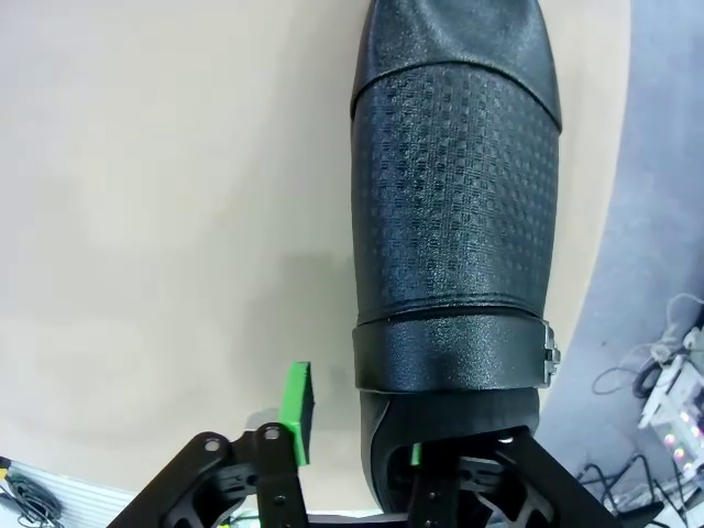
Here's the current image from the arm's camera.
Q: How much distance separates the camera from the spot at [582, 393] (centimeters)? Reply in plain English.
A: The camera's distance to the spot at [582, 393] comes out to 157.5 centimetres.
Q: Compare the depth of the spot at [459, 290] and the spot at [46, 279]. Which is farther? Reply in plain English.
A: Ranking the spot at [459, 290] and the spot at [46, 279] by depth, the farther comes out as the spot at [46, 279].
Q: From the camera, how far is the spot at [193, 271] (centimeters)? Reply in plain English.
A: The z-distance from the camera to the spot at [193, 271] is 19.1 centimetres.
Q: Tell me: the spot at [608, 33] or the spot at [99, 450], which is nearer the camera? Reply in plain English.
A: When the spot at [608, 33] and the spot at [99, 450] are compared by distance to the camera, the closer is the spot at [608, 33].
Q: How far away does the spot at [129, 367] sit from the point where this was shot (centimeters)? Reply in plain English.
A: The spot at [129, 367] sits 22.2 centimetres from the camera.
